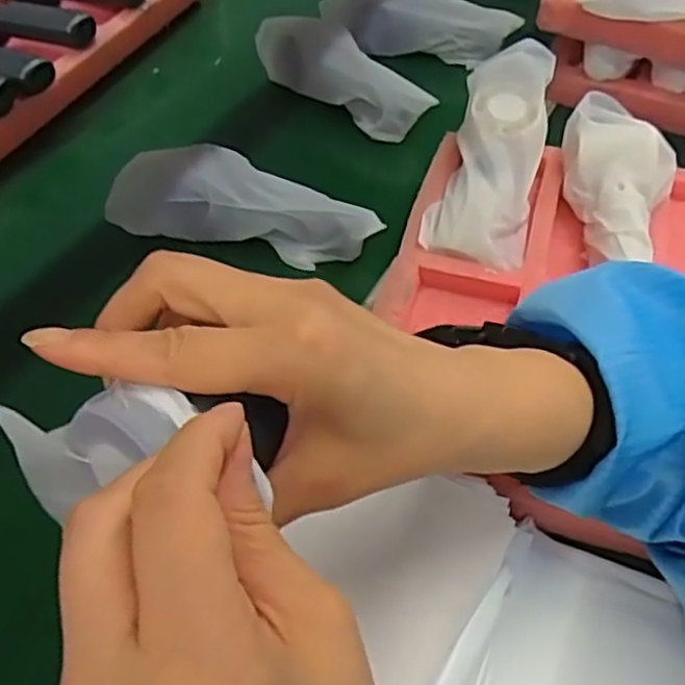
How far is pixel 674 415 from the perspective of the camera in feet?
0.977

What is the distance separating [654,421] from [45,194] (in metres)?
0.555

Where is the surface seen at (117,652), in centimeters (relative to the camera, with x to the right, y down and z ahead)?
(-4.8, 6.6, 15.4)

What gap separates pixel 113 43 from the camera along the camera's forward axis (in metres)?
0.685

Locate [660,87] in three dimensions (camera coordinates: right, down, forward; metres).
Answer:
(0.283, -0.227, 0.640)

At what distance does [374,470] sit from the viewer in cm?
24.4

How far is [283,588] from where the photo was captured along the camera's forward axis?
18.8 cm

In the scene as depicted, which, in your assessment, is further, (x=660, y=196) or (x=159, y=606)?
(x=660, y=196)

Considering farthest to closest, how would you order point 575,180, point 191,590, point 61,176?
point 61,176 > point 575,180 > point 191,590

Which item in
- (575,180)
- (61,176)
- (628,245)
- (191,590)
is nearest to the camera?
(191,590)

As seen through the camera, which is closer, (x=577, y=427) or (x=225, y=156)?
(x=577, y=427)

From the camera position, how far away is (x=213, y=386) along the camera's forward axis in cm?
22.4

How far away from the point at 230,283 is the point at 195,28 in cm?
67.7

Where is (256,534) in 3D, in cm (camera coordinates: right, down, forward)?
(-2.3, 5.2, 19.5)

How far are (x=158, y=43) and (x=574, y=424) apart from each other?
64.8 cm

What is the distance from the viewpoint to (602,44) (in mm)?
622

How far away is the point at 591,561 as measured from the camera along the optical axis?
38.6 centimetres

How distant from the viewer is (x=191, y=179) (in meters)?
0.523

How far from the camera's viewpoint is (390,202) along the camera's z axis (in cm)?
68.1

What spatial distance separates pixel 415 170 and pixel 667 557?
1.433 feet

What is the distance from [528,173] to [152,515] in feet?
1.418

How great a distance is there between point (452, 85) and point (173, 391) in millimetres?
604

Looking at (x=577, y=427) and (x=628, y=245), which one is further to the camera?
(x=628, y=245)
